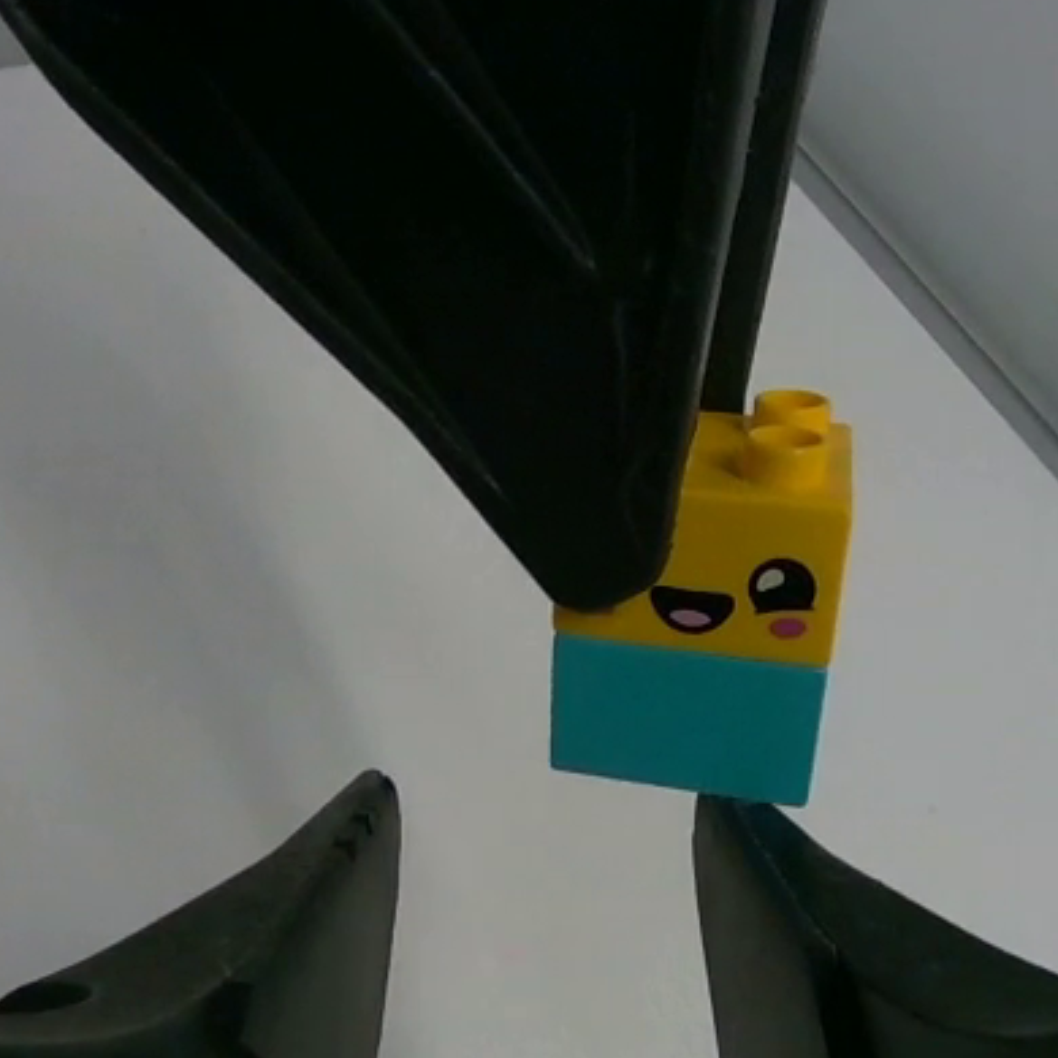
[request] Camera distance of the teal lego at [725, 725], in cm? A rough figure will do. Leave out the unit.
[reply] 9
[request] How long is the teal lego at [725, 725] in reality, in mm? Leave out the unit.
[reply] 24
